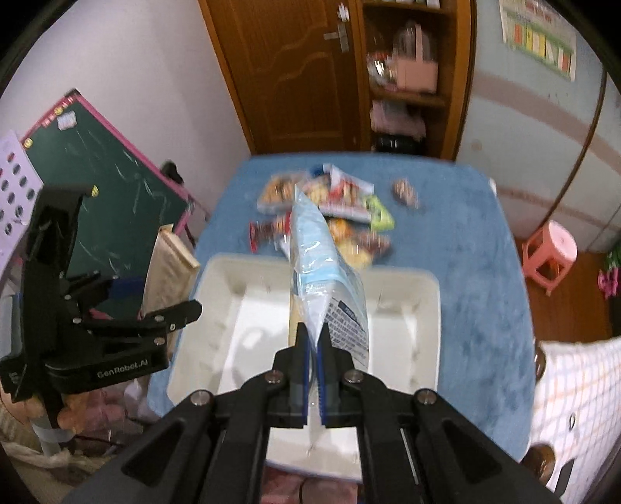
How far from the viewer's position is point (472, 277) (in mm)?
336

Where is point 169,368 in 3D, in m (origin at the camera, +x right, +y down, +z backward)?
(-0.246, 0.176, -0.332)

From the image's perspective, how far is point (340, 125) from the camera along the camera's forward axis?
55.12 inches

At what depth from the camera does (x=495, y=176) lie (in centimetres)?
79.2

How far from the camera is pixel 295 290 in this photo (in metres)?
0.137

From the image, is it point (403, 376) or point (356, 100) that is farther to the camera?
point (356, 100)

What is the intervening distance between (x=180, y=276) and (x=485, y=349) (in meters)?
0.397

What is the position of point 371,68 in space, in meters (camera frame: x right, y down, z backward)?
(0.311, -1.025, -0.872)

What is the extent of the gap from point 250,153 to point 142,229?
1.351 meters

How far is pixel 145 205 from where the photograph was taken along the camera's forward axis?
599 mm

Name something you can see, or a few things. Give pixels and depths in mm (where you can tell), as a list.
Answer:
- blue cloth (466, 233): 382 mm
- brown bag (171, 256): 154 mm
- checked cloth (575, 388)
- pink stool (551, 248)

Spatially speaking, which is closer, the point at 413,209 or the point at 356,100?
the point at 413,209

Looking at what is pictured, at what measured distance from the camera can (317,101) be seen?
49.71 inches

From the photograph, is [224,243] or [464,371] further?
[224,243]

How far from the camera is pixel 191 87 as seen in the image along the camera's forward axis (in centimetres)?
89.4

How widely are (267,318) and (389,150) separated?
1084 millimetres

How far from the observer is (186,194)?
737 millimetres

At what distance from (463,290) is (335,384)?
0.346 metres
